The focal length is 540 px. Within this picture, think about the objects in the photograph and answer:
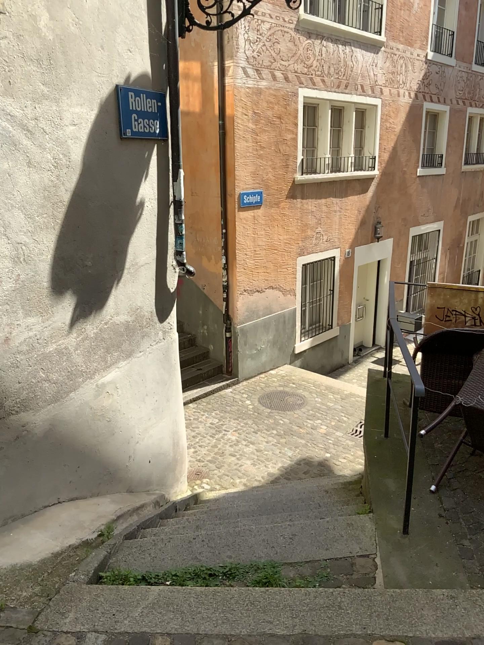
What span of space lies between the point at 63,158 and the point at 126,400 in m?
1.68

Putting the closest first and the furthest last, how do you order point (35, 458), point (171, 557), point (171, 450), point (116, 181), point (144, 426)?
point (171, 557) < point (35, 458) < point (116, 181) < point (144, 426) < point (171, 450)

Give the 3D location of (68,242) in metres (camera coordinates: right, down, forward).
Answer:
(-0.98, -0.44, 2.99)

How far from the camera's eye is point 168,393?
429 cm

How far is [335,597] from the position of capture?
7.56 ft

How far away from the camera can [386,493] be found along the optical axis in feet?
10.9

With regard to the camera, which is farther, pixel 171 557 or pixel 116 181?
pixel 116 181

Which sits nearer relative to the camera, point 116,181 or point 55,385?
point 55,385

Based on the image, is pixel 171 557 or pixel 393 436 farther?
pixel 393 436

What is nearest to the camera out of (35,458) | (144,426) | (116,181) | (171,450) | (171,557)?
(171,557)

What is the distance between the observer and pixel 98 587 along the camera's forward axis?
7.95ft

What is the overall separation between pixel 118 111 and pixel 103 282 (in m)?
1.04

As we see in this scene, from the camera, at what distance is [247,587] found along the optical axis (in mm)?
2465

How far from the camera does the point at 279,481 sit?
4500 mm

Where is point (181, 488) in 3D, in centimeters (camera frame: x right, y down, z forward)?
(-51, 139, 445)

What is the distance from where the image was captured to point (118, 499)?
355cm

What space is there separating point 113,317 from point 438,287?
112 inches

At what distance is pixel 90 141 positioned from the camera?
3.06 m

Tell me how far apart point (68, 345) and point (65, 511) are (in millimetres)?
986

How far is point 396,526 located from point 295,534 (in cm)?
58

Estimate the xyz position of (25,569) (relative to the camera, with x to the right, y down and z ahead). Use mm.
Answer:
(-1037, 1186, 2557)

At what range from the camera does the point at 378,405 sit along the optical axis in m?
4.38

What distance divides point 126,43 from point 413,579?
3.34 m
